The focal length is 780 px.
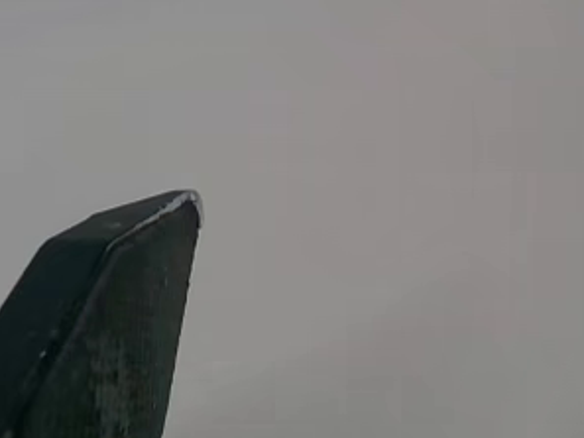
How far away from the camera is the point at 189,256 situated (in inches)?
3.99

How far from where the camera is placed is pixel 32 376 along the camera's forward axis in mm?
65

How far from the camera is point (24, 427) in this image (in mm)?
63

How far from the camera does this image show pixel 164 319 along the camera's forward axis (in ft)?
0.30

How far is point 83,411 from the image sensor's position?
7.0 centimetres

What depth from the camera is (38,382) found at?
2.55 inches

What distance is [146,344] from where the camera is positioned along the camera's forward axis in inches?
3.35
